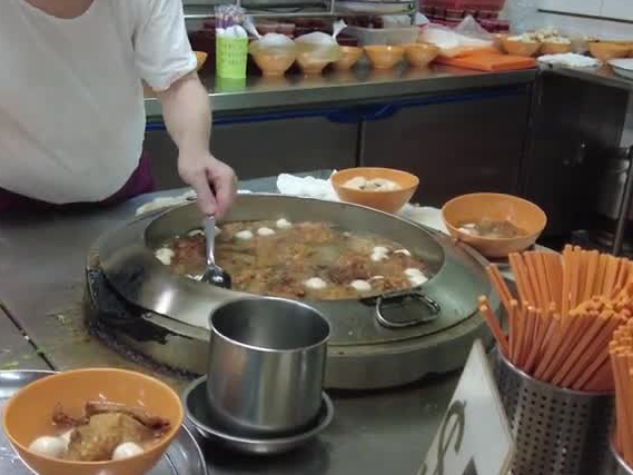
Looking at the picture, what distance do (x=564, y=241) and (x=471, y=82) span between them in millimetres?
1137

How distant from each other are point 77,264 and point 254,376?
726mm

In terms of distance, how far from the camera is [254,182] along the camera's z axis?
226 cm

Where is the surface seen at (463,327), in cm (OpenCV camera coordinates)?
(23, 14, 139)

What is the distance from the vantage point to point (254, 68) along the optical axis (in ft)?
13.0

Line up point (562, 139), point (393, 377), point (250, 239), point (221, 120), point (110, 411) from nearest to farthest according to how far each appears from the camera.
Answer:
point (110, 411) → point (393, 377) → point (250, 239) → point (221, 120) → point (562, 139)

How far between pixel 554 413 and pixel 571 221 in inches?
161

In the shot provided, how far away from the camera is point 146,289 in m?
1.39

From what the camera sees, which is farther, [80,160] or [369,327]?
[80,160]

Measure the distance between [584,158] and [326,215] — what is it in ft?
10.7

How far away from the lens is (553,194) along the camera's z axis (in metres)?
4.76

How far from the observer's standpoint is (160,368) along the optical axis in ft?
4.39

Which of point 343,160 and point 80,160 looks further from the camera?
point 343,160

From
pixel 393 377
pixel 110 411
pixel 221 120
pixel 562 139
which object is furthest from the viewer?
pixel 562 139

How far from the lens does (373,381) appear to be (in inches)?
51.8

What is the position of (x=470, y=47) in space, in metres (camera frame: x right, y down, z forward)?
(0.76, -0.96, 4.45)

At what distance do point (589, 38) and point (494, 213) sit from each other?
3357mm

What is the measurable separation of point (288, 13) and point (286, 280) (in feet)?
9.13

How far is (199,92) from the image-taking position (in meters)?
2.01

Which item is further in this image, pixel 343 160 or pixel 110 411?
pixel 343 160

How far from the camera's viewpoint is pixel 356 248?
1.75 metres

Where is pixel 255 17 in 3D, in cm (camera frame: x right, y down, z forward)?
(-30, -105, 415)

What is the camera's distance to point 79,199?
204 cm
